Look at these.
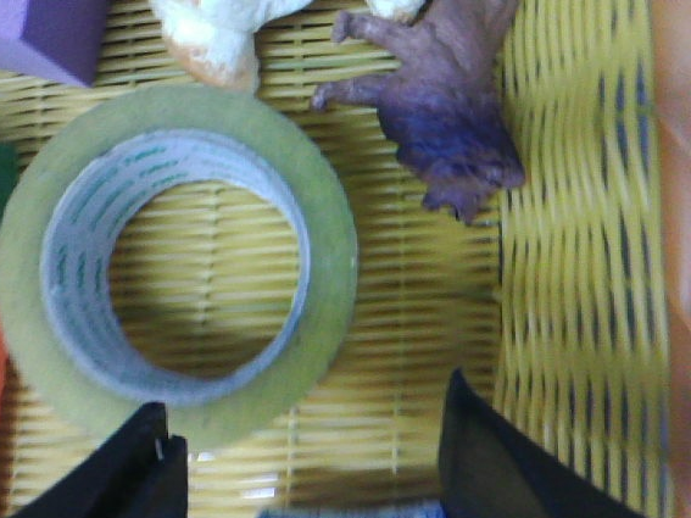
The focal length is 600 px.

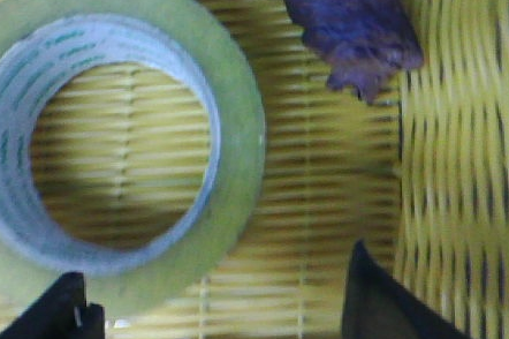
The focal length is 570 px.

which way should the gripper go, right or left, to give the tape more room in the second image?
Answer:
right
